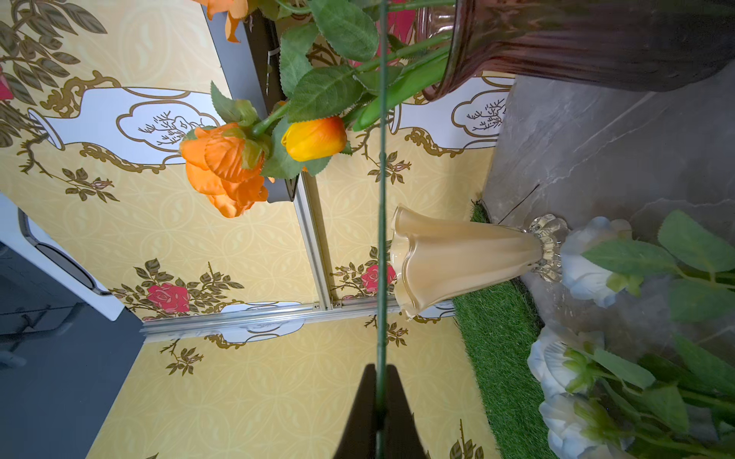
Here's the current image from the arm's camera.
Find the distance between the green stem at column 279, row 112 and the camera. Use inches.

Roughly 7.8 inches

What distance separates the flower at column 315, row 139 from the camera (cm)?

Roughly 17.1 centimeters

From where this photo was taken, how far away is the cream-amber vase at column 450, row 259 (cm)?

Roughly 30.8 centimeters

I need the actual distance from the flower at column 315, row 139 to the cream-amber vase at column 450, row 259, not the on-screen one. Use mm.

Roughly 208 millimeters

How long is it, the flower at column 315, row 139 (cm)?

Roughly 4.4 centimeters

